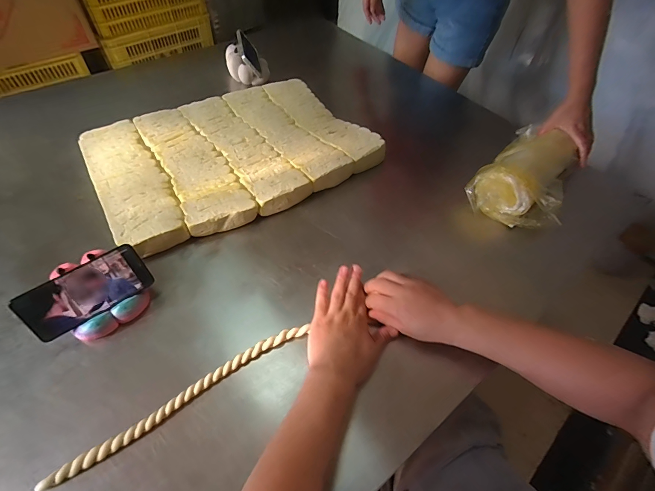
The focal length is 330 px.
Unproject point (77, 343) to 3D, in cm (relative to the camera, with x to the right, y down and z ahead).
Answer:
(-37.8, 14.9, 50.5)

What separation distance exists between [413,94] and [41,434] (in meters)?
1.174

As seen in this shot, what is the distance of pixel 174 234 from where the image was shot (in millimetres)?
588

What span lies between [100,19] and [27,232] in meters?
1.656

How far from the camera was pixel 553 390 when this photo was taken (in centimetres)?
42.9

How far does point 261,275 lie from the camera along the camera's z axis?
1.947 feet

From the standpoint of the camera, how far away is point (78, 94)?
0.962m

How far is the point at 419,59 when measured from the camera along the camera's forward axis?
1157 mm

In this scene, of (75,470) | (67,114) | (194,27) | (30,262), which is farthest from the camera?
(194,27)

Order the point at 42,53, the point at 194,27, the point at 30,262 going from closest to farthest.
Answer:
the point at 30,262 → the point at 42,53 → the point at 194,27

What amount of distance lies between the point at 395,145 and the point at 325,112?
0.431m

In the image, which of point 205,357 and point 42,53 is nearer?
point 205,357

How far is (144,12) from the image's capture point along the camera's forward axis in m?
1.770

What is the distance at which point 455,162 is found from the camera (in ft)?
3.397

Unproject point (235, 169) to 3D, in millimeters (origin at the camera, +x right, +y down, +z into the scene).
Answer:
(-186, -153, 675)

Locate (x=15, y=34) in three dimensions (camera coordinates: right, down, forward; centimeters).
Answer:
(-140.9, -95.1, 150.8)

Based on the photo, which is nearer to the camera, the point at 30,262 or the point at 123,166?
the point at 30,262

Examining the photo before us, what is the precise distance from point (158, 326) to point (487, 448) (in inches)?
22.35

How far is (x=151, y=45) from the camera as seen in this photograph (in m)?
1.891

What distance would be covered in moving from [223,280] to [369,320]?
26.3 cm

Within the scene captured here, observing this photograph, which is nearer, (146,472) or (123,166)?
(146,472)

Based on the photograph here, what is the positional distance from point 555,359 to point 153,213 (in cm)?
65.1

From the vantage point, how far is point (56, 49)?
1638 millimetres
